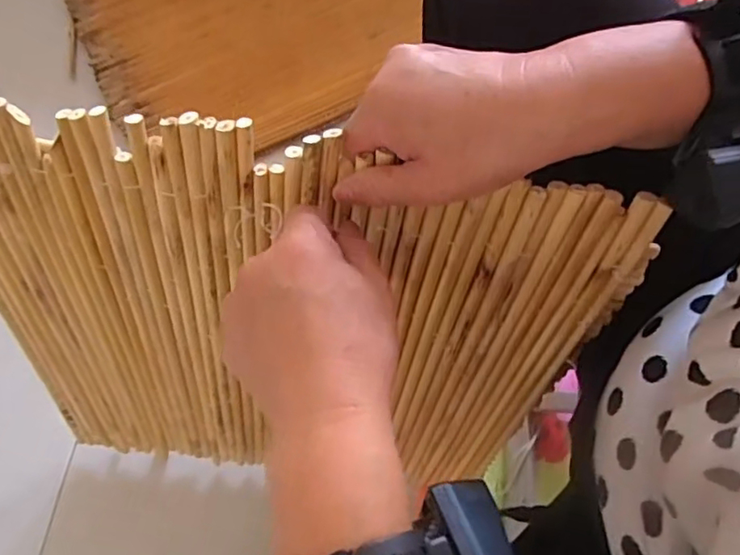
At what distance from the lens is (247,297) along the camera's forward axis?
10.67 inches

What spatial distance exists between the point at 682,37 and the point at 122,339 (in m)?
0.423

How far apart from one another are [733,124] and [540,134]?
0.092 m

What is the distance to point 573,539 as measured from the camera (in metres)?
0.429

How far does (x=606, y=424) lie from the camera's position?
369 millimetres

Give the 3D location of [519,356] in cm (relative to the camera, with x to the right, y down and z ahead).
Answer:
(10.6, 5.6, 43.3)

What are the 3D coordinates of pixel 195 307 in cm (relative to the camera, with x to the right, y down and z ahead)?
(-12.7, 2.1, 42.4)

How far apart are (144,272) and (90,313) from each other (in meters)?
0.081

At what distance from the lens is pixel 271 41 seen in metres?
0.800

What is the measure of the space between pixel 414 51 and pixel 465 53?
0.081ft

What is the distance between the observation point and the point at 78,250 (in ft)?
1.262

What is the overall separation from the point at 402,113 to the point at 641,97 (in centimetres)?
10.1

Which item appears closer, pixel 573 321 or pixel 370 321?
pixel 370 321

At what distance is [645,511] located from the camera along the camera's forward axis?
328 mm

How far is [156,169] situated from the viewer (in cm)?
32.0

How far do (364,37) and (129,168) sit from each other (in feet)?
1.855

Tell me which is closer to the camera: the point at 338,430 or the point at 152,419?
the point at 338,430

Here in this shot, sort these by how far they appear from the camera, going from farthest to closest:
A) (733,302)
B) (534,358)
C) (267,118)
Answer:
(267,118)
(534,358)
(733,302)

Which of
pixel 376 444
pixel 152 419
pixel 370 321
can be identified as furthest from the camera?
pixel 152 419

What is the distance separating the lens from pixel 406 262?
0.361m

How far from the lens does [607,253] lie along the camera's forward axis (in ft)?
1.112

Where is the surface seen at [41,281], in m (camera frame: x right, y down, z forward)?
(-0.237, 0.003, 0.416)
